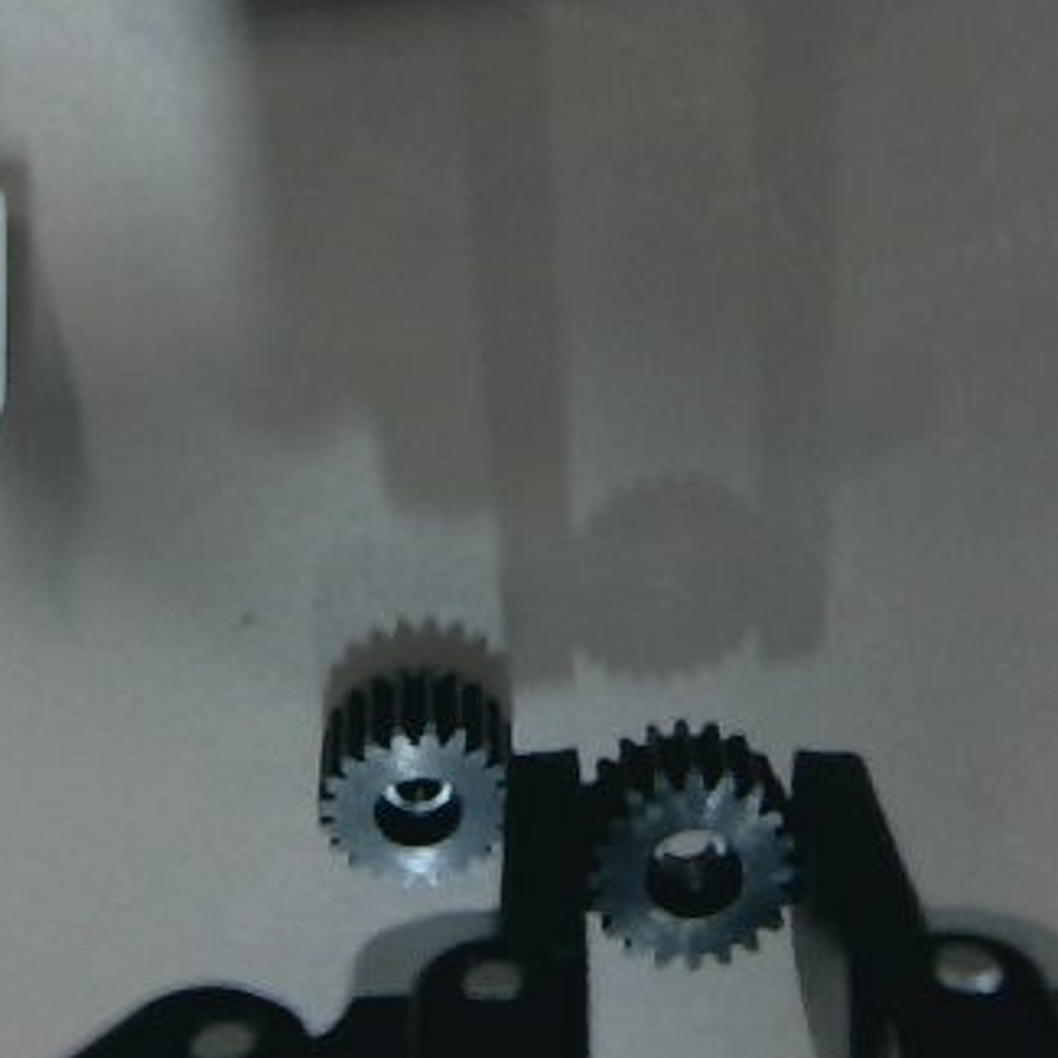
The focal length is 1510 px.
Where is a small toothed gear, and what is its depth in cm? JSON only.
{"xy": [418, 740], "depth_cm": 15.8}
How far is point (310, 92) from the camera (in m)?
0.142
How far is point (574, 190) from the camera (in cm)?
14.8
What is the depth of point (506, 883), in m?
0.130
